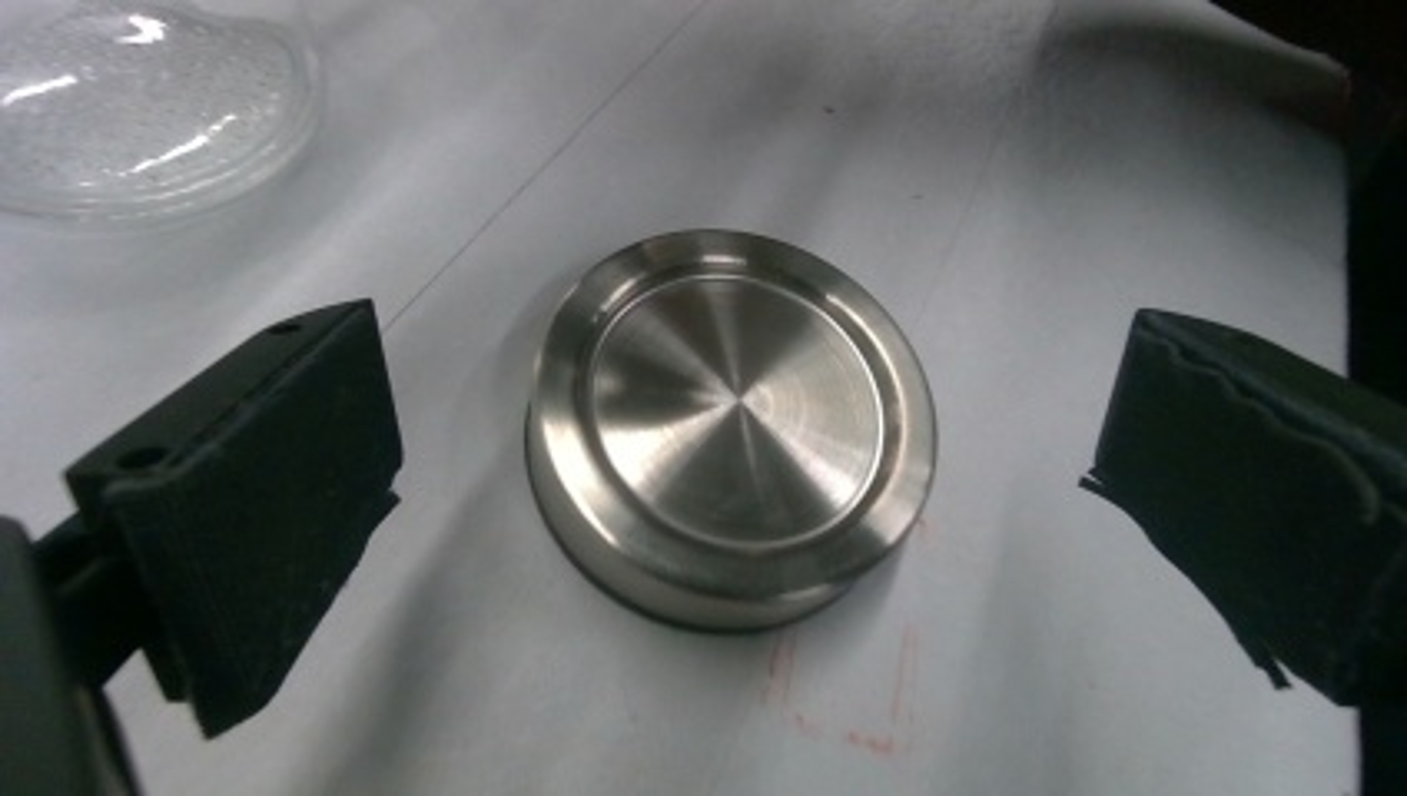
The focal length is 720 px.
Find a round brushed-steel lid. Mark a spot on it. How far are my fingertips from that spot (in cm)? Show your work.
Where the fingertips would meet: pixel (735, 367), depth ≈ 10.8 cm
Round brushed-steel lid: pixel (735, 426), depth ≈ 12.3 cm
Ahead = object depth - fingertip depth = 12.3 - 10.8 = 1.5 cm
Right of the fingertips ≈ 0.1 cm
Down from the fingertips ≈ 0.9 cm
Distance = sqrt(ahead^2 + right^2 + down^2) = sqrt(1.5^2 + 0.1^2 + 0.9^2) = 1.8 cm
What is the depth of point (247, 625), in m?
0.062
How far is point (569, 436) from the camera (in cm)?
11.4
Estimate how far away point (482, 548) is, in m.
0.122
